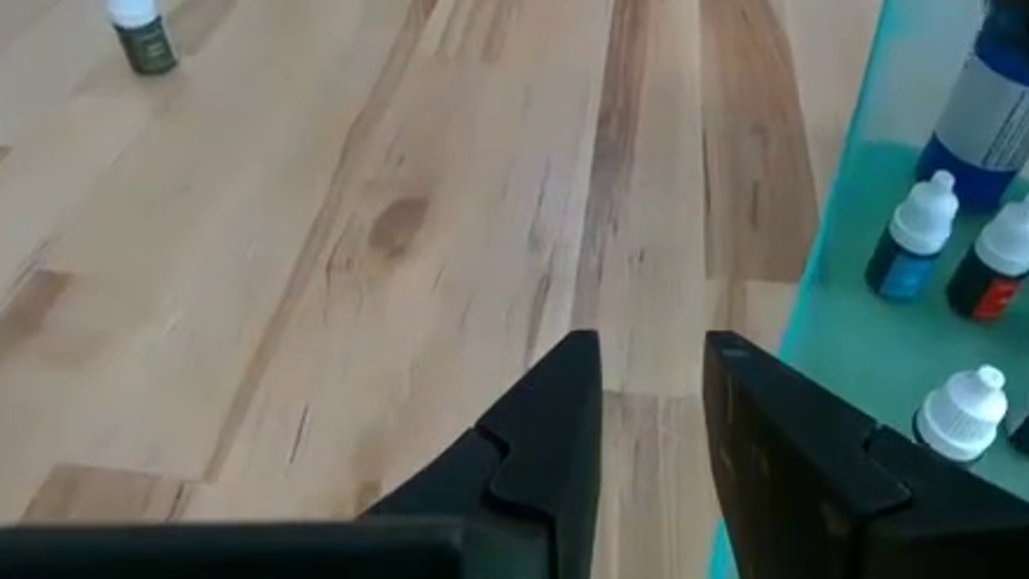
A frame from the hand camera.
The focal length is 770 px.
### What's the range from the camera to the small bottle at [920, 226] in m?
0.239

### What's the minimum gripper opening that fits around the small bottle at [920, 226] in m?
0.017

### Depth to the white cap at [962, 411], please. (Unit: m)
0.191

